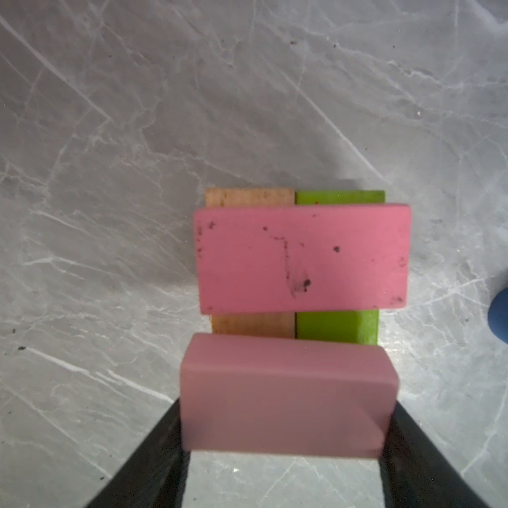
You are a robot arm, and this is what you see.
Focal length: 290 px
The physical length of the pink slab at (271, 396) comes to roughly 0.060 meters.
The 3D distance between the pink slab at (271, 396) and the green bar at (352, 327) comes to 0.037 meters.
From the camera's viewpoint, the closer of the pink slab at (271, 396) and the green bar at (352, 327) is the pink slab.
